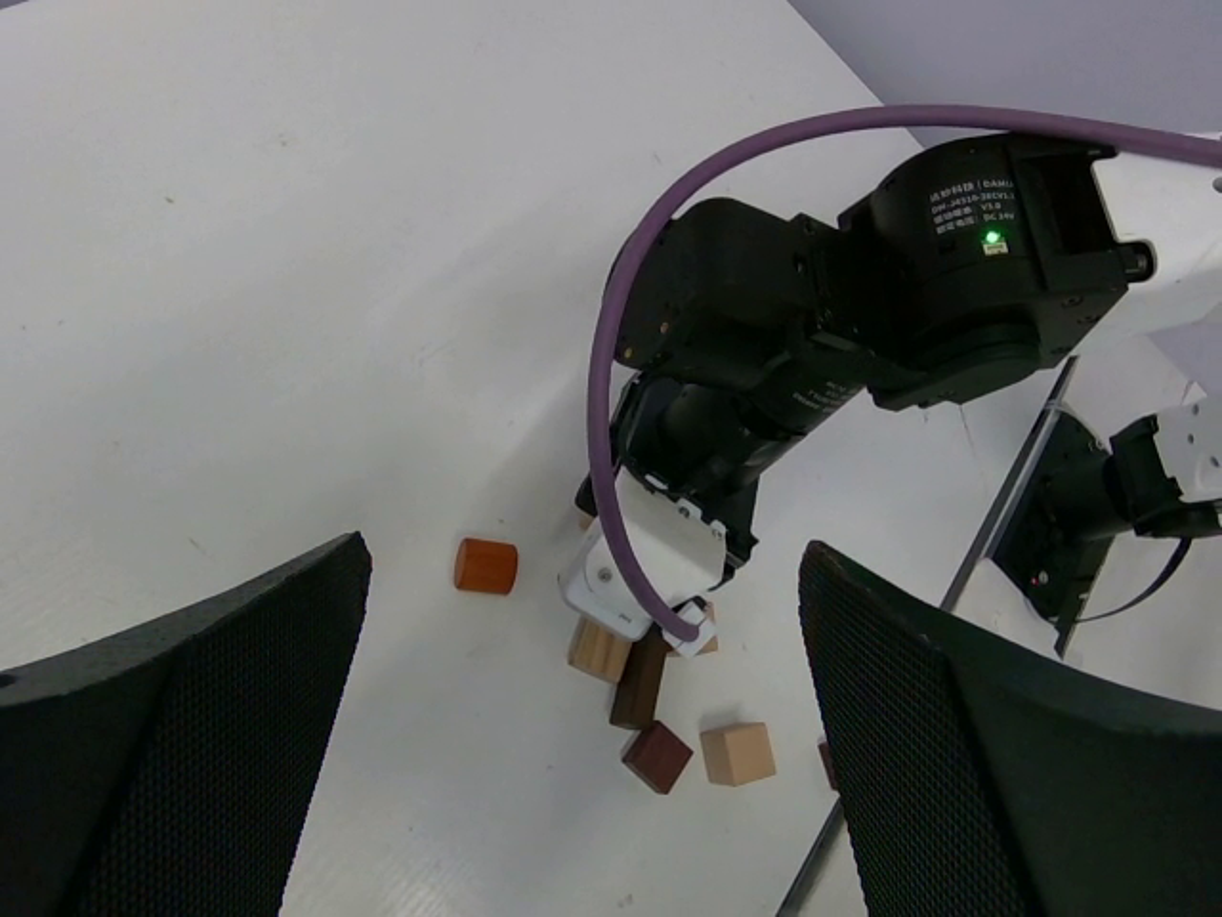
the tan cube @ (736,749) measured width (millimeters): 40
